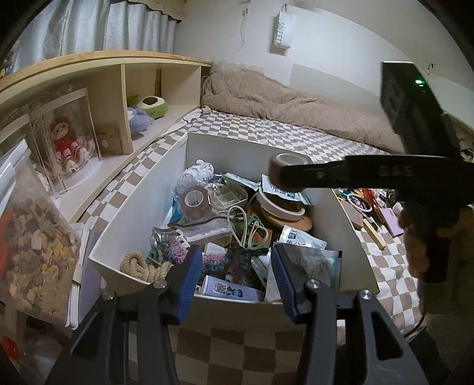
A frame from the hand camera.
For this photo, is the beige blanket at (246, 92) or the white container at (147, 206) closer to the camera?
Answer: That would be the white container.
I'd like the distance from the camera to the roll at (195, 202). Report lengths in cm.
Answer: It's about 26.1 cm away.
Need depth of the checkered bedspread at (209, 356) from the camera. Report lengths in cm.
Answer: It's 15.3 cm away.
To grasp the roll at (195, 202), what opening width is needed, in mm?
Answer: Around 44 mm across.
